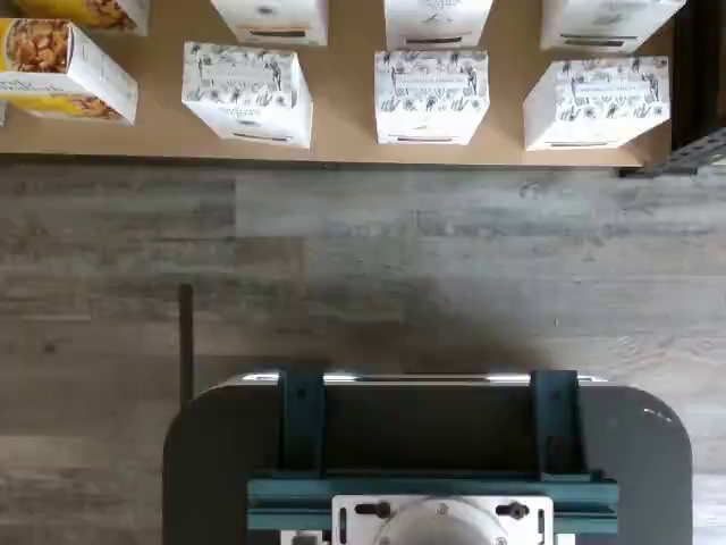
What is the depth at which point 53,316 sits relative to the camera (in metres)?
1.013

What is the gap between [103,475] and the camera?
100.9cm

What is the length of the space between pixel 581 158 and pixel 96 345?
73.9 cm

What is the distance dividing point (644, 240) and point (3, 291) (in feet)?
3.080

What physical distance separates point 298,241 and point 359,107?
0.698 ft

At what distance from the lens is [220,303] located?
100.7cm

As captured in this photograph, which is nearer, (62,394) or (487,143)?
(487,143)

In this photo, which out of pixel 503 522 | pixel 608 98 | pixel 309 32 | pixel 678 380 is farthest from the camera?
pixel 678 380

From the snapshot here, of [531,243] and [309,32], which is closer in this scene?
[309,32]

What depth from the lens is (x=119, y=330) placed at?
39.79 inches

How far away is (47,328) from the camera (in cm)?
101.4

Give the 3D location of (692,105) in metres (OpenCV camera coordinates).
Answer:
(0.420, -0.236, 0.904)

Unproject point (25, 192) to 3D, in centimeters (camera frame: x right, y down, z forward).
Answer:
(-51.2, -13.6, 101.6)

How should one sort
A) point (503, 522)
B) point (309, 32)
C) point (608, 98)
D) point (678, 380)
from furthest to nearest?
point (678, 380) > point (309, 32) > point (608, 98) > point (503, 522)

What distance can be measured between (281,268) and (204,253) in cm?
11.6

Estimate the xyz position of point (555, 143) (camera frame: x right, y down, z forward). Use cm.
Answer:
(23.1, -17.9, 86.9)

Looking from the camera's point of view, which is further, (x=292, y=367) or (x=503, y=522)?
(x=292, y=367)

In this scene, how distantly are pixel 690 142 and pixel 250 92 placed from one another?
1.676ft

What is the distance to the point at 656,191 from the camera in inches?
39.01

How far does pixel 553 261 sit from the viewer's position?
99.3cm

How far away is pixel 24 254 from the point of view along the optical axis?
101.5cm

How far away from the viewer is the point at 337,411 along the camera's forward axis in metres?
0.651

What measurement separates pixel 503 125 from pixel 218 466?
569 millimetres
